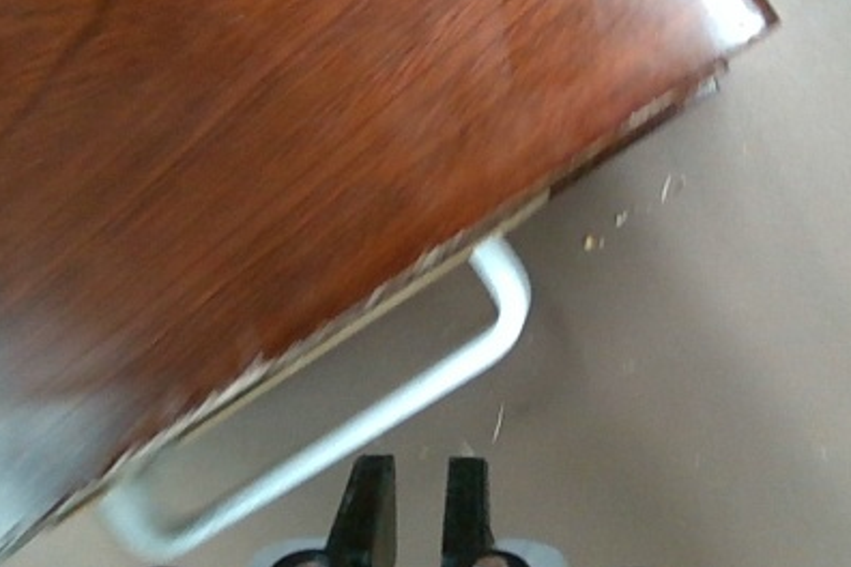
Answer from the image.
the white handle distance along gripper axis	8.1 cm
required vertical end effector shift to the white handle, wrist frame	up: 3.3 cm
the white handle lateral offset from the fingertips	right: 2.0 cm
